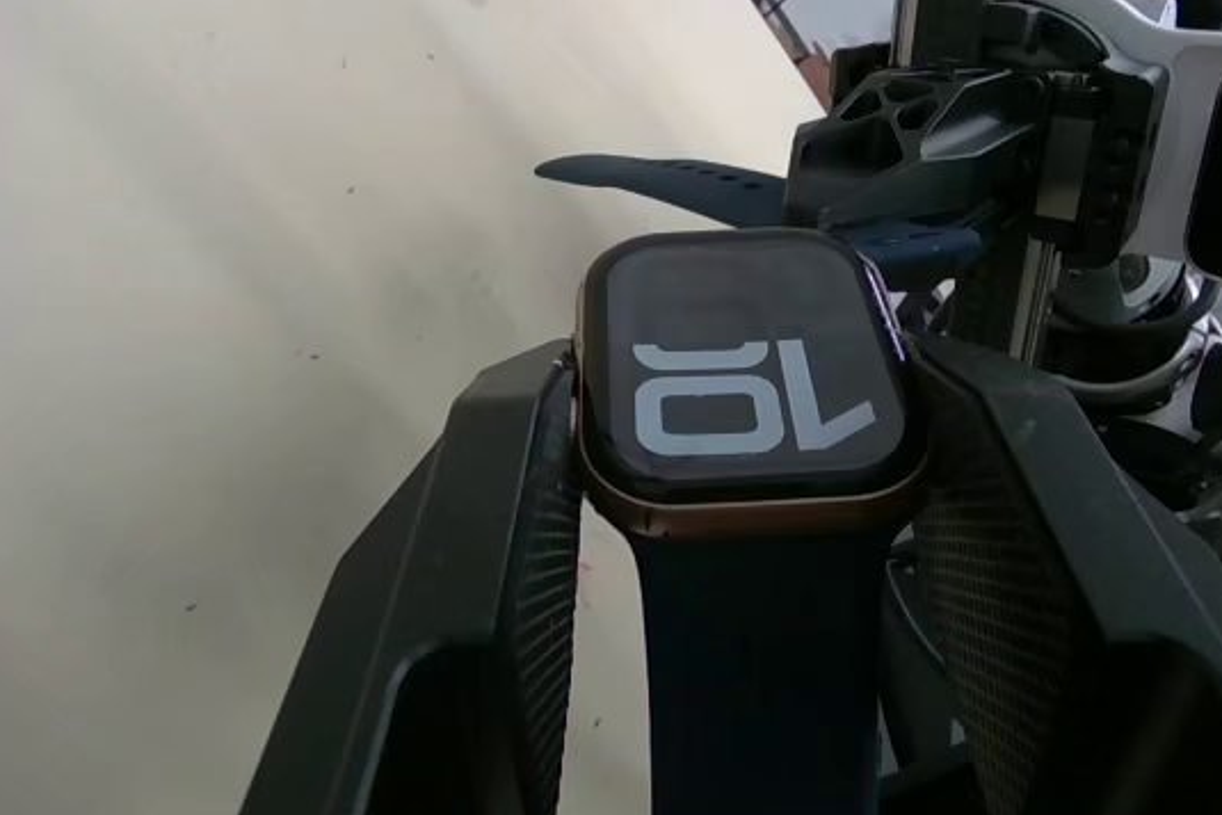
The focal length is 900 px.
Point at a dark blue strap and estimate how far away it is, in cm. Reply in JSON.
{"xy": [759, 624], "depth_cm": 8.7}
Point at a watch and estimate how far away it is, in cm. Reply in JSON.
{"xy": [750, 430], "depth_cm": 8.6}
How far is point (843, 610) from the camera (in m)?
0.087
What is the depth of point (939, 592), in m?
0.087
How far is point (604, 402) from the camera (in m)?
0.088
